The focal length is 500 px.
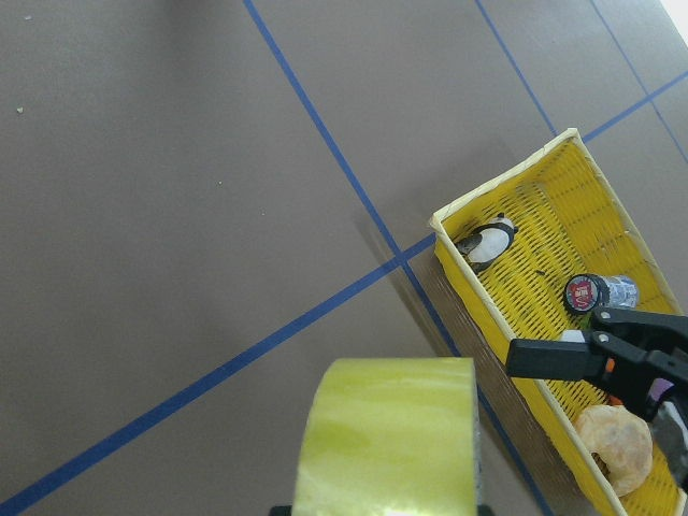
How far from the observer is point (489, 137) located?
64.2 cm

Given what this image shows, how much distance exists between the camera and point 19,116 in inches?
13.70

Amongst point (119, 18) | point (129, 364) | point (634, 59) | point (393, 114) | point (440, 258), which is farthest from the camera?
point (634, 59)

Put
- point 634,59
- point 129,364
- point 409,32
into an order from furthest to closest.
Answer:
point 634,59 → point 409,32 → point 129,364

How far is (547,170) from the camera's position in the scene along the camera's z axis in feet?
2.07

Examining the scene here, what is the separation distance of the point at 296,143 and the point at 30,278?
0.25m

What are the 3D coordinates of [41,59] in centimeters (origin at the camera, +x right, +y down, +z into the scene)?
(-22.4, -14.9, 36.8)

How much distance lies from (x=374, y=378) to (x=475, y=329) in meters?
0.38

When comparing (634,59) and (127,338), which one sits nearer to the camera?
(127,338)

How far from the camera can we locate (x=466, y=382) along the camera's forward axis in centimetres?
15.5

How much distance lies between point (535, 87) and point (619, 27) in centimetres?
43.2

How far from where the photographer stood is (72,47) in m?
0.38

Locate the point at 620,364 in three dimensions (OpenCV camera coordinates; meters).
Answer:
(0.144, 0.054, 0.259)

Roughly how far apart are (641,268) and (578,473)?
0.27 m

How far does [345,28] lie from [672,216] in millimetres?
662

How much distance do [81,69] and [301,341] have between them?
0.27 meters

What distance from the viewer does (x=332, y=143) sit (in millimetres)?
496

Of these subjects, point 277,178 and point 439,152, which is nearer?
point 277,178

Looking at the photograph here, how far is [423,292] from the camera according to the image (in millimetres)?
496

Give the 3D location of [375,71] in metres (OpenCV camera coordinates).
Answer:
(0.036, -0.214, 0.565)

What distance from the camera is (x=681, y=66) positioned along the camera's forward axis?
113.6 centimetres

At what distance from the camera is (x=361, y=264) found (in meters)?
0.47

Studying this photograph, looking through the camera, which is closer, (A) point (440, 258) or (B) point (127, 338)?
(B) point (127, 338)
